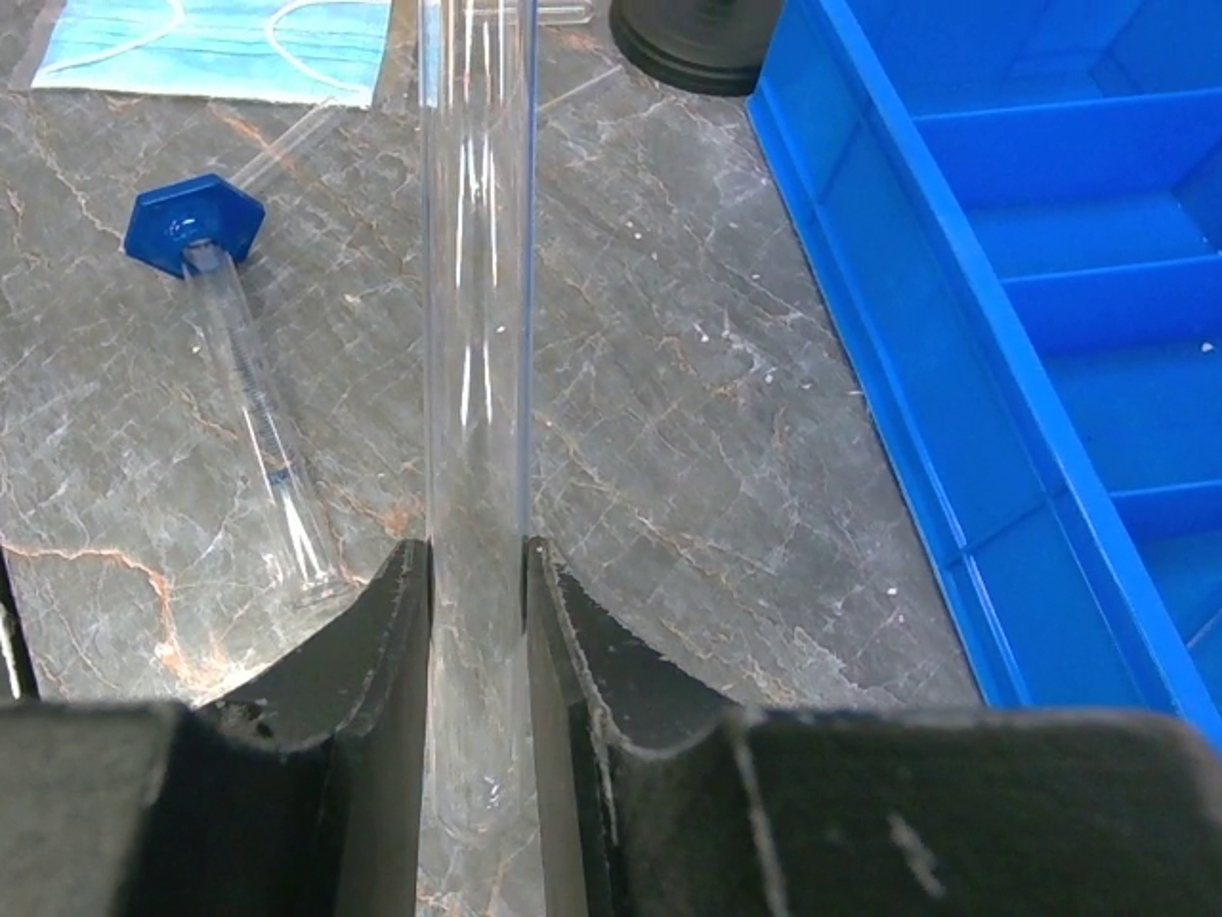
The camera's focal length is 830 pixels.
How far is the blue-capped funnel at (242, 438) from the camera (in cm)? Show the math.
Real span ~ 16.3 cm
Opposite edges: (183, 181), (279, 597)
Span in the image = sqrt((279 - 183)**2 + (597 - 181)**2) = 427 px
Distance = focal length * real span / span in the image = 830 * 16.3 / 427 = 31.7 cm
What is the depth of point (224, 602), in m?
0.30
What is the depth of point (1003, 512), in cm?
26.6
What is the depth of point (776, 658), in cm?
29.0
